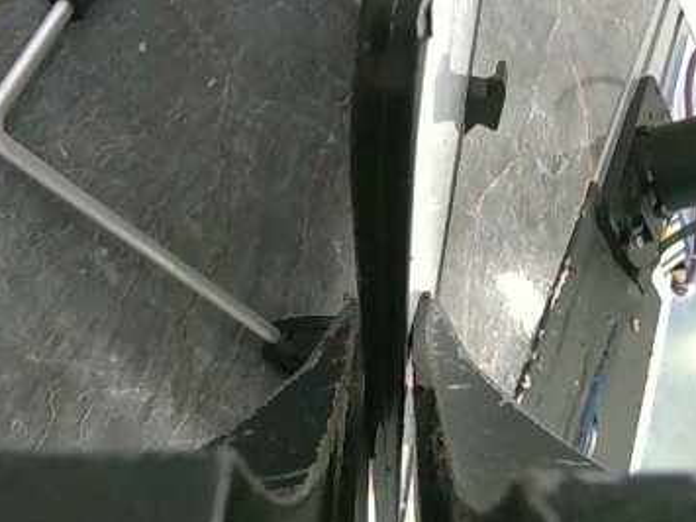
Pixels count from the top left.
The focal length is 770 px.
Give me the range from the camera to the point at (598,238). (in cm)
About 46.9 cm.

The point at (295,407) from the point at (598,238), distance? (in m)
Best guess: 0.405 m.

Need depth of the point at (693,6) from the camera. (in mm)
Close to 728 mm.

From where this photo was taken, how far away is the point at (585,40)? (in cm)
Maybe 52.1 cm.

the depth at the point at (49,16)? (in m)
Around 0.203 m.

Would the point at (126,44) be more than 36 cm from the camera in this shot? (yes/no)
no

